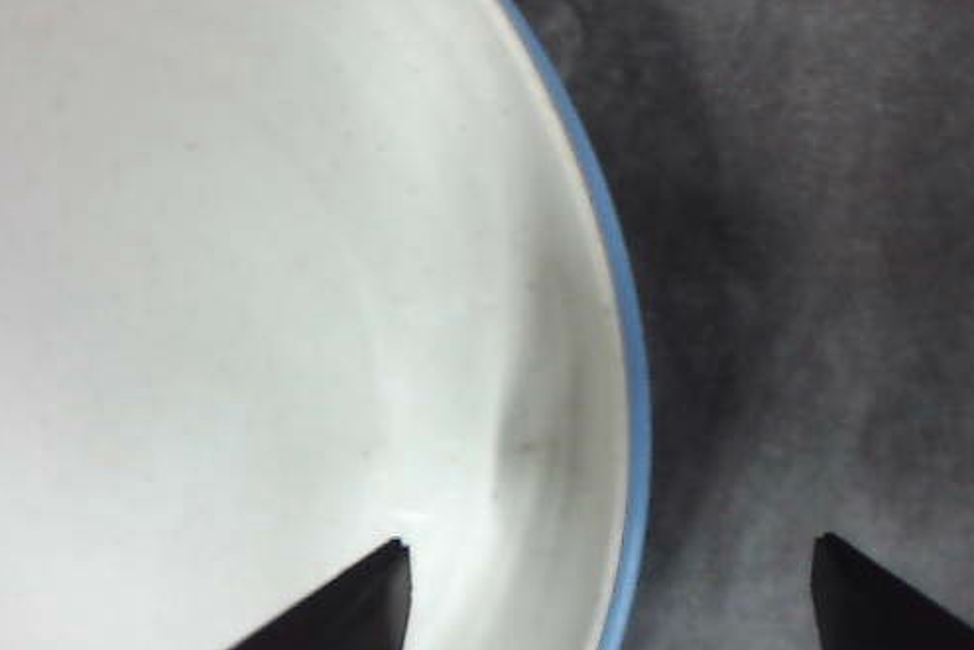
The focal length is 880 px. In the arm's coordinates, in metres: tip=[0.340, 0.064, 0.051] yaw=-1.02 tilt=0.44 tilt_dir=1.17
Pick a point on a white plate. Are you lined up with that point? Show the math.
White plate: at (302, 302)
Spot straight below the gripper: (615, 566)
Offset right in the image ≈ -0.060 m
Offset up in the image ≈ 0.037 m
Image right, in the arm's axes = (cos(yaw), sin(yaw)) = (cos(-1.02), sin(-1.02)) = (0.523, -0.852)
Image up, in the arm's axes = (-sin(yaw), cos(yaw)) = (0.852, 0.523)
Move = offset right * image right + offset up * image up = -0.060 * (0.523, -0.852) + 0.037 * (0.852, 0.523) = (0.000, 0.070) m
New position = tip + move = (0.340, 0.064) + (0.000, 0.070) = (0.340, 0.134) m
Distance to move = sqrt(0.000^2 + 0.070^2) = 0.070 m
Lined up (within 0.02 m)? 0.070 >= 0.02, so no
